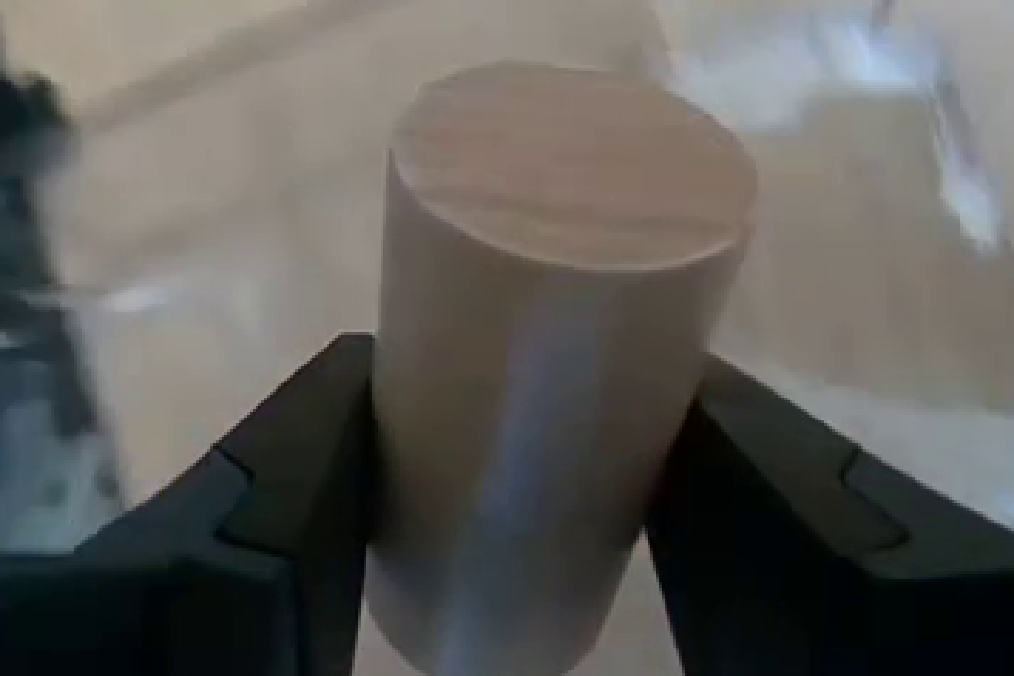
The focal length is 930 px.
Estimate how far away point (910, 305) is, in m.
0.180
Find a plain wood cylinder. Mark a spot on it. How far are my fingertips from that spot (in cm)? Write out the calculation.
Where the fingertips would meet: pixel (513, 368), depth ≈ 10.9 cm
Plain wood cylinder: pixel (569, 205), depth ≈ 6.9 cm
Ahead = object depth − fingertip depth = 6.9 − 10.9 = -4.0 cm
Right of the fingertips ≈ 0.0 cm
Down from the fingertips ≈ -1.9 cm
Distance = √(ahead² + right² + down²) = √((-4.0)² + 0.0² + (-1.9)²) = 4.4 cm
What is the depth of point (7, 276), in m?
0.282
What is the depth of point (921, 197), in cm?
17.8
